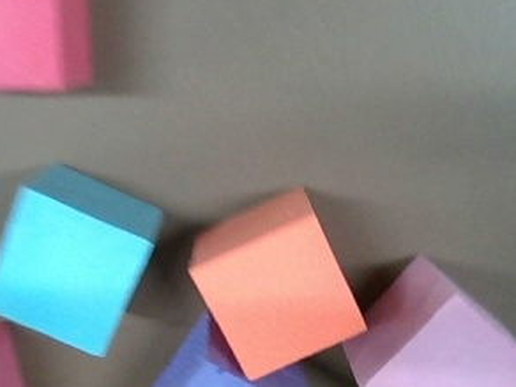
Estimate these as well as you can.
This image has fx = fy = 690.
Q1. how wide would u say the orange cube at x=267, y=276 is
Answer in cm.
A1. 5.9

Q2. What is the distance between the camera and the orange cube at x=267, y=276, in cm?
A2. 29.6

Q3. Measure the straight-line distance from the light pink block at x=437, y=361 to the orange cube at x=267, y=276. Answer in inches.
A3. 3.5

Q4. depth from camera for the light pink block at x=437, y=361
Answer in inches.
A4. 12.2

